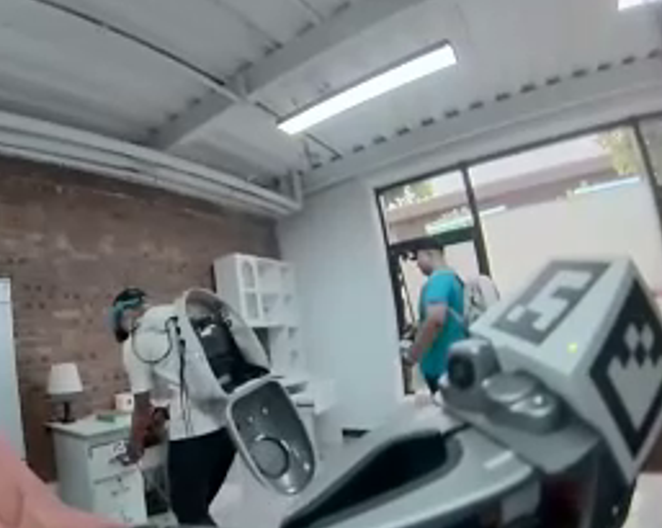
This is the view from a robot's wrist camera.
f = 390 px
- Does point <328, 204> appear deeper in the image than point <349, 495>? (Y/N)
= Y
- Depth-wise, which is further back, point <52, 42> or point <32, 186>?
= point <32, 186>
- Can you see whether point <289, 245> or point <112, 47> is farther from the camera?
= point <289, 245>
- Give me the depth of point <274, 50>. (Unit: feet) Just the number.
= 8.2
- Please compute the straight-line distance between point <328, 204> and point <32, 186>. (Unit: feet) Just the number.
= 10.3
